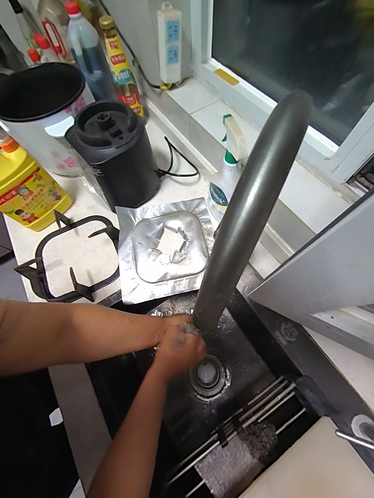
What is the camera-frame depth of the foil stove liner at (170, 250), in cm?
51.0
